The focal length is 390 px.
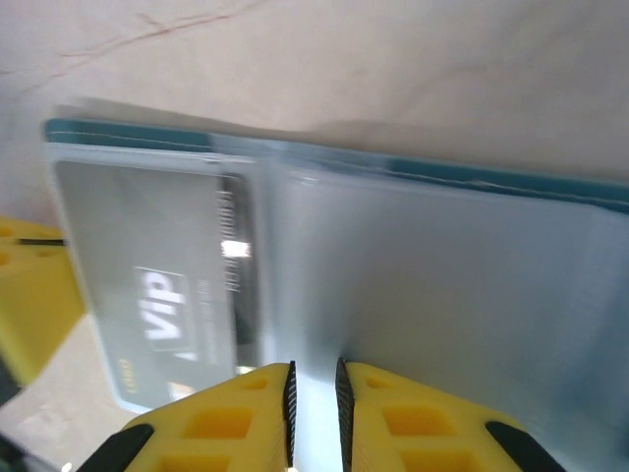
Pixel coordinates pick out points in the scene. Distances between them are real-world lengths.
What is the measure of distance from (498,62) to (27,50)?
123mm

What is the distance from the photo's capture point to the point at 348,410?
0.079 m

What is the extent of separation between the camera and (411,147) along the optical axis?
0.074 meters

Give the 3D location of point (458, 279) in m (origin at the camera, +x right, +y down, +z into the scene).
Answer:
(0.029, 0.008, 0.076)

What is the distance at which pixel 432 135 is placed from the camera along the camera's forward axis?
0.235 ft

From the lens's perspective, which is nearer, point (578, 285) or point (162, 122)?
point (578, 285)

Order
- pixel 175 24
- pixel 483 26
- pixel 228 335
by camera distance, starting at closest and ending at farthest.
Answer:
pixel 483 26
pixel 175 24
pixel 228 335

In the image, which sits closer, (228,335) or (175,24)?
(175,24)

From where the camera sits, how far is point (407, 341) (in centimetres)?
8.6

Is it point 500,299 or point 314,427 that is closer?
point 500,299

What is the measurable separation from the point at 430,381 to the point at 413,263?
0.030m

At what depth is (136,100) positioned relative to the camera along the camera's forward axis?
9.9cm

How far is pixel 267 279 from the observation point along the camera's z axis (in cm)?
9.5

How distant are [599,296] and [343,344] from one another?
0.172 ft

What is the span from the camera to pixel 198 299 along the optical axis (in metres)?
0.103

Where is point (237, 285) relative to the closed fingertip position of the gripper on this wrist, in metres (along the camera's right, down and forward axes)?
(-0.020, -0.023, 0.005)

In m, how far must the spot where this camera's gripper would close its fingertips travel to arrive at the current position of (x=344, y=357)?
0.009

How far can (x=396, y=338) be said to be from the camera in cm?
8.7

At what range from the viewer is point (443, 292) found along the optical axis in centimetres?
7.8

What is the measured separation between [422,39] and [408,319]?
55 mm

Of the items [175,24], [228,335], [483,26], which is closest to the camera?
[483,26]

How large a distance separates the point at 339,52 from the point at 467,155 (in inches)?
1.21

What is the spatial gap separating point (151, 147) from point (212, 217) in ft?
0.097

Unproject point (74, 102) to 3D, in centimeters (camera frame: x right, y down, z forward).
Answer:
(-6.7, -3.8, 10.9)

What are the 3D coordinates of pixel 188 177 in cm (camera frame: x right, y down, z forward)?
(-2.8, -1.4, 8.8)

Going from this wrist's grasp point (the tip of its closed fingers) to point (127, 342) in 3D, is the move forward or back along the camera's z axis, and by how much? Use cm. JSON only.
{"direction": "forward", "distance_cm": 2.8}

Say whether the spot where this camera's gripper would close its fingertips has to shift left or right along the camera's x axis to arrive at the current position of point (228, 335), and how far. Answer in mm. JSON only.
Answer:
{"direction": "left", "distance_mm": 24}
